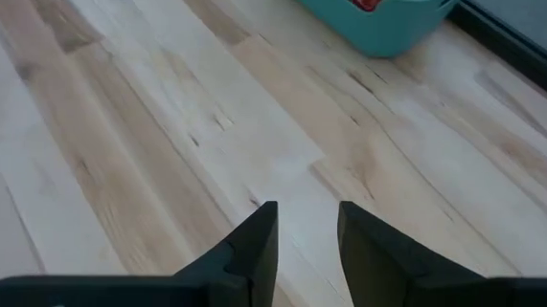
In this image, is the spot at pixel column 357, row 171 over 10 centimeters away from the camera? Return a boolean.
true
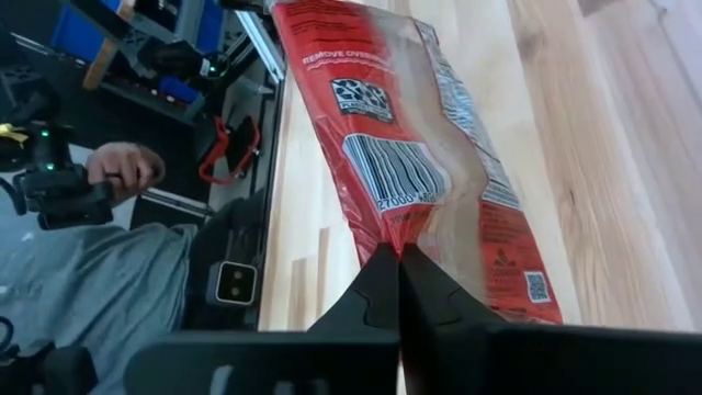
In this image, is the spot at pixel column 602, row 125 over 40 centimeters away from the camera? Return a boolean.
false
